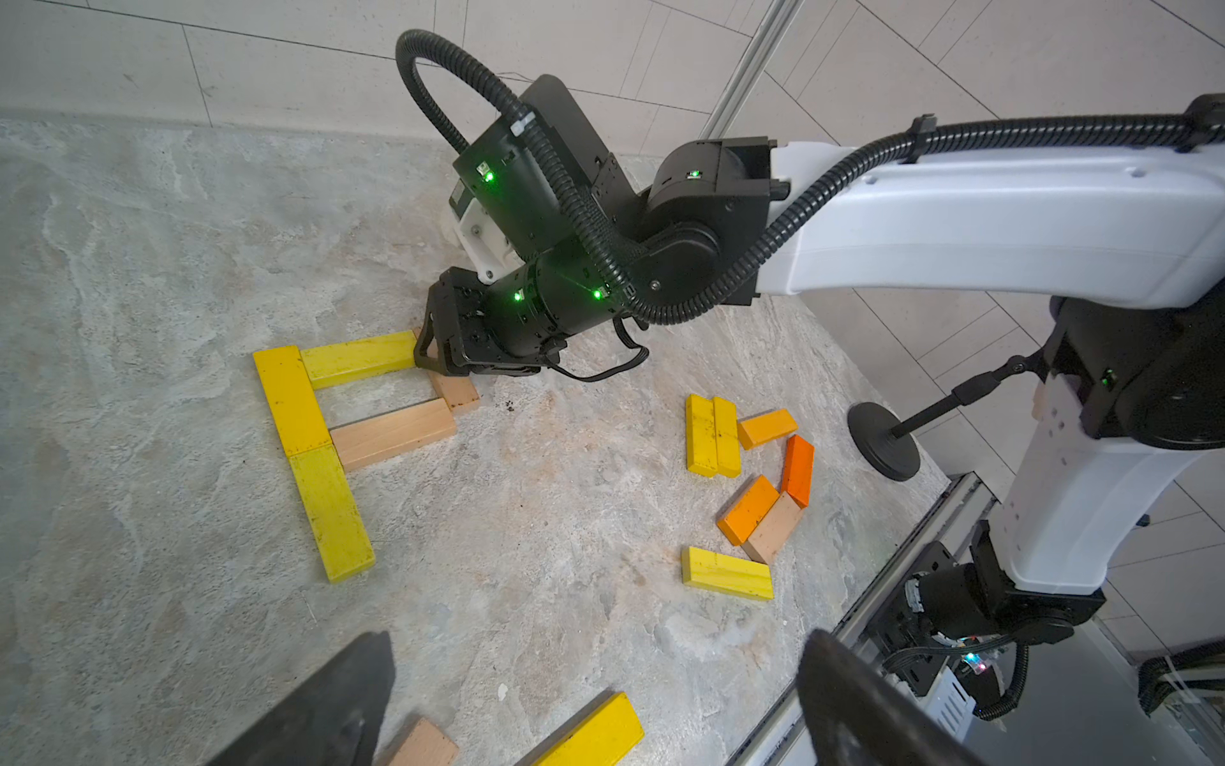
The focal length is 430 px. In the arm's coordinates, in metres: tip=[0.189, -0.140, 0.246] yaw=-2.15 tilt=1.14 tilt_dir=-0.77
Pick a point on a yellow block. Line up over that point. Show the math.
Yellow block: at (346, 551)
Where the gripper would land: (455, 703)
Gap right in the image ≈ -0.085 m
Gap up in the image ≈ 0.076 m
Image right, in the arm's axes = (cos(yaw), sin(yaw)) = (cos(-2.15), sin(-2.15)) = (-0.547, -0.837)
Image up, in the arm's axes = (-sin(yaw), cos(yaw)) = (0.837, -0.547)
Move = gap right × image right + gap up × image up = -0.085 × (-0.547, -0.837) + 0.076 × (0.837, -0.547) = (0.110, 0.030) m
Target = tip + move = (0.189, -0.140) + (0.110, 0.030) = (0.299, -0.110) m
Length of the move = √(0.110² + 0.030²) = 0.114 m
Lined up before moving (within 0.02 m)? 0.114 ≥ 0.02, so no
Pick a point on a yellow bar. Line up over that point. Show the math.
Yellow bar: at (278, 362)
Where the gripper would land: (455, 703)
Gap right in the image ≈ -0.167 m
Gap up in the image ≈ 0.195 m
Image right, in the arm's axes = (cos(yaw), sin(yaw)) = (cos(-2.15), sin(-2.15)) = (-0.547, -0.837)
Image up, in the arm's axes = (-sin(yaw), cos(yaw)) = (0.837, -0.547)
Move = gap right × image right + gap up × image up = -0.167 × (-0.547, -0.837) + 0.195 × (0.837, -0.547) = (0.255, 0.033) m
Target = tip + move = (0.189, -0.140) + (0.255, 0.033) = (0.444, -0.107) m
Length of the move = √(0.255² + 0.033²) = 0.257 m
Lined up before moving (within 0.02 m)? 0.257 ≥ 0.02, so no
